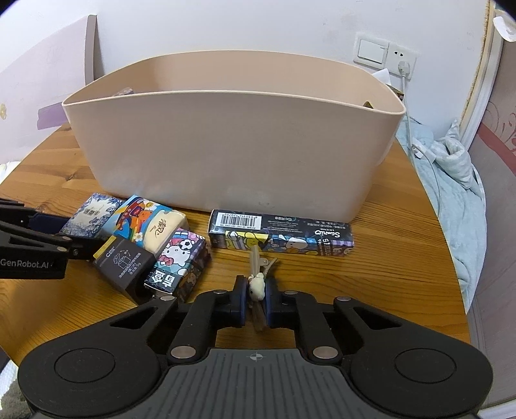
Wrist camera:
Which half of the picture would contain the part of the blue cloth located at 451,180, right or left, after a flip that keeps the left and right edges where they are? Answer: right
Which vertical edge of the picture, right or left, is furthest from the blue cloth located at 451,180? Answer: left
